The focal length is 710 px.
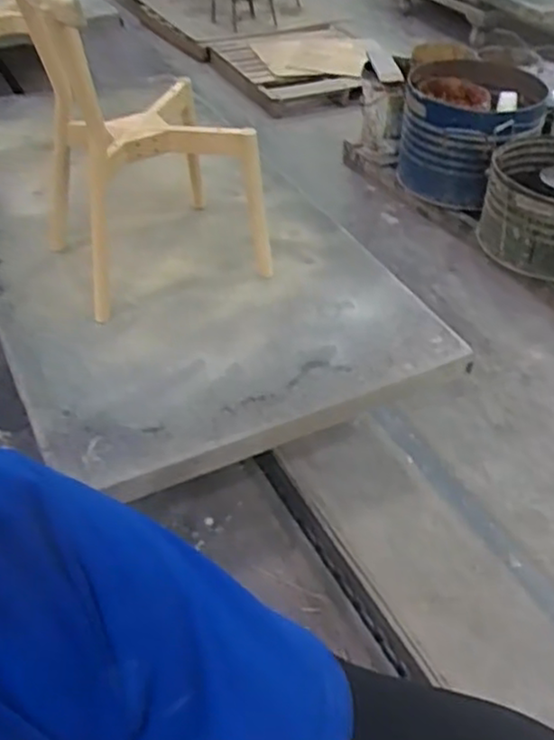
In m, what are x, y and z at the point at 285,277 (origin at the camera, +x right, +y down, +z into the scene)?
(0.023, -0.250, 1.921)

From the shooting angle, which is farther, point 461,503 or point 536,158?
point 536,158

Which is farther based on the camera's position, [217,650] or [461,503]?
[461,503]

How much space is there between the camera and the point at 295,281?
1.902 meters

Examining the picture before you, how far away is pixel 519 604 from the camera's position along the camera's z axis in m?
1.704

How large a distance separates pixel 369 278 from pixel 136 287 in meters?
0.625

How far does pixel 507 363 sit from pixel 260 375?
39.86 inches

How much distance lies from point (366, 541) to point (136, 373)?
0.724 meters

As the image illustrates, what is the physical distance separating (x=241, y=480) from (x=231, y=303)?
454 mm

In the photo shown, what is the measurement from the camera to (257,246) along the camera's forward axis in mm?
1961

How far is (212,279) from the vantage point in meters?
1.866

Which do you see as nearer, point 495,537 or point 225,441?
point 225,441

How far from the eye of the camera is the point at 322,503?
1901 mm

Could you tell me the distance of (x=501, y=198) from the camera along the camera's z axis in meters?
2.380

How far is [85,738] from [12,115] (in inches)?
101.87

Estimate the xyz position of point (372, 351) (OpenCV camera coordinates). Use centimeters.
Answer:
(23.1, -4.6, 172.0)

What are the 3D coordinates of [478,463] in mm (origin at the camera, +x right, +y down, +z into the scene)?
(561, 258, 1978)

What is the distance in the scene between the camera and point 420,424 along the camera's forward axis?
2037mm

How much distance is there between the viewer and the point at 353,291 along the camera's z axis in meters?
1.890

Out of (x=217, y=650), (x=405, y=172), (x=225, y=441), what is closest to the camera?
(x=217, y=650)

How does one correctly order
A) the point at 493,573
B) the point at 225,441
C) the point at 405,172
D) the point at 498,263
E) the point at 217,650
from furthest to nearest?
the point at 405,172 → the point at 498,263 → the point at 493,573 → the point at 225,441 → the point at 217,650

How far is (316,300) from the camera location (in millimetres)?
1835

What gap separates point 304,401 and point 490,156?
4.778 feet
